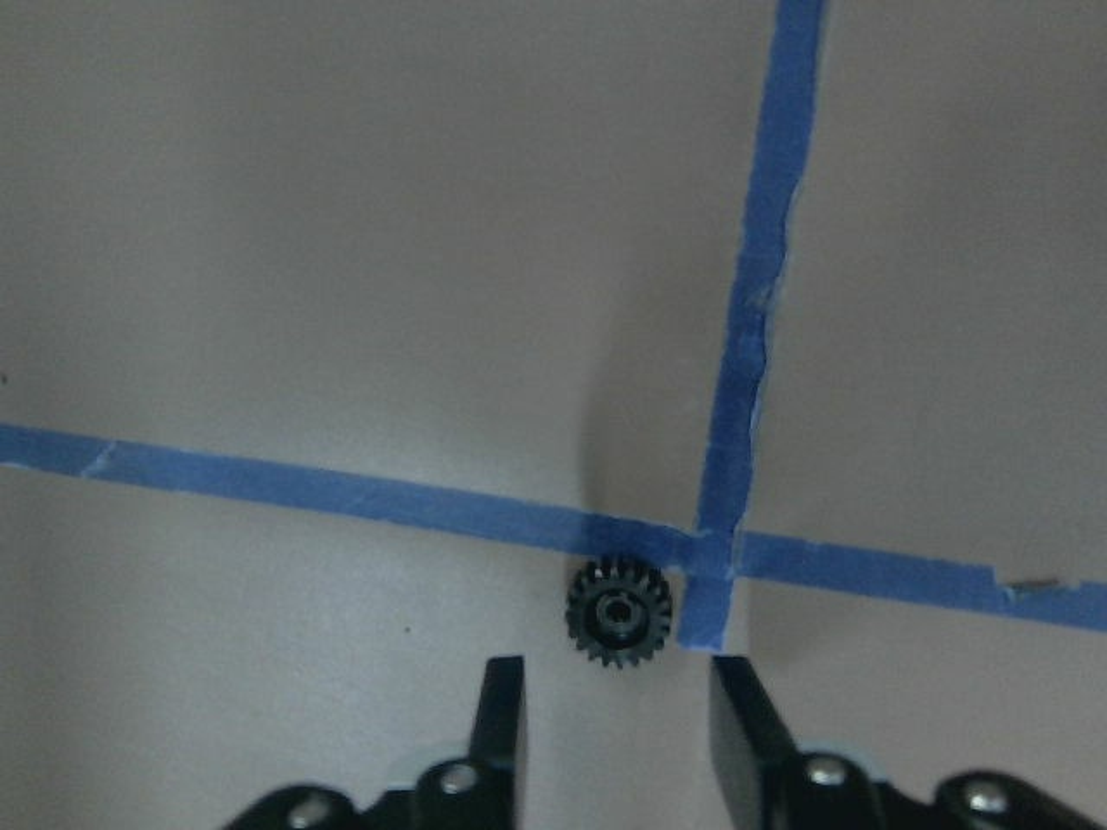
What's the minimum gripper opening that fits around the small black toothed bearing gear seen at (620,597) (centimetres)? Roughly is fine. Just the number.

2

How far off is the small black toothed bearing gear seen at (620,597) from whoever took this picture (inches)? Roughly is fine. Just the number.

6

